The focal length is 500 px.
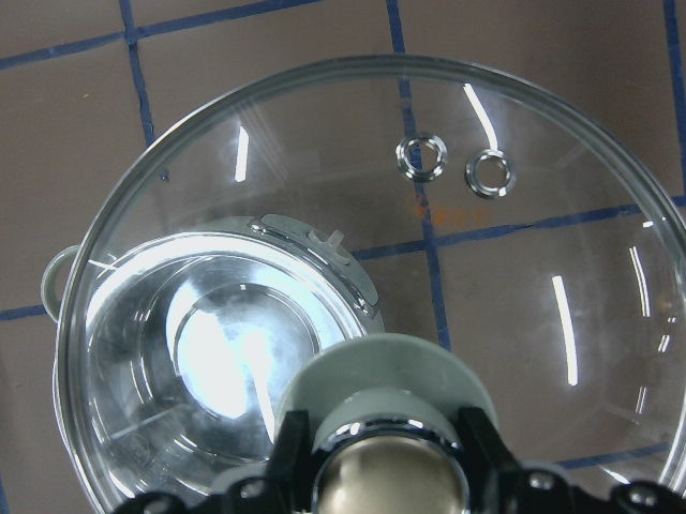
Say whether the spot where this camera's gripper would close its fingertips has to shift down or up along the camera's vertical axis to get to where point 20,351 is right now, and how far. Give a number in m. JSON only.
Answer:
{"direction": "down", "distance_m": 0.039}

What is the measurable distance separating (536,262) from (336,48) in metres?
0.268

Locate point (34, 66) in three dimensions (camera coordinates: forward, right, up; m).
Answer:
(0.463, -0.296, 0.176)

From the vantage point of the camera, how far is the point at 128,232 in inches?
7.95

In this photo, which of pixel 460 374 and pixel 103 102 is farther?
pixel 103 102

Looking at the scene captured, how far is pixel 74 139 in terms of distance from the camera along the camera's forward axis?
46.9cm

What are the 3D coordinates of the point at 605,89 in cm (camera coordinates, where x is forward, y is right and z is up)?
(43.7, 22.6, 14.6)

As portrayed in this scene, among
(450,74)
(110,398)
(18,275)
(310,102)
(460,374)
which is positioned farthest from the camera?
(18,275)

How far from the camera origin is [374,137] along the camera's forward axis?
0.449 metres

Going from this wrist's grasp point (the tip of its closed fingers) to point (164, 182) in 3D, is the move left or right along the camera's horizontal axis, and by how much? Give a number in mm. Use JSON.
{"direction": "left", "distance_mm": 83}

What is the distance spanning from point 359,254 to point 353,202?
48 mm

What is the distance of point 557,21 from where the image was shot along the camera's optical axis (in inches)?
17.05

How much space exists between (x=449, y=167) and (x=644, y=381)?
27.3 cm

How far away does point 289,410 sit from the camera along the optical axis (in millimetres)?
153

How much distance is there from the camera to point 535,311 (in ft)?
1.516

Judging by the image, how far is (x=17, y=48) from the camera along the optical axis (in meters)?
0.462

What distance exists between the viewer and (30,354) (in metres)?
0.496

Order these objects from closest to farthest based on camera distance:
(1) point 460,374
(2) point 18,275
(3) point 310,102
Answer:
(1) point 460,374, (3) point 310,102, (2) point 18,275

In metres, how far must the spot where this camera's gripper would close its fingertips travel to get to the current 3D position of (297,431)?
0.033

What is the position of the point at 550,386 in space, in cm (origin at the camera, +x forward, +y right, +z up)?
(46.9, 19.0, -12.5)

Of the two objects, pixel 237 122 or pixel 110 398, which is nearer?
pixel 237 122

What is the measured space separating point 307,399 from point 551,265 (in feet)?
1.195

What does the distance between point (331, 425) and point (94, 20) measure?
1.553ft

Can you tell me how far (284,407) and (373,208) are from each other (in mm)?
322

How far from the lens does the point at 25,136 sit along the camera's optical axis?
0.471 metres

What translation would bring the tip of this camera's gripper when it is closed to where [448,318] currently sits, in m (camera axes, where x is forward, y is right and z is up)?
(0.308, 0.083, -0.001)

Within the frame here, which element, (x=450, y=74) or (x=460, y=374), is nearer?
(x=460, y=374)
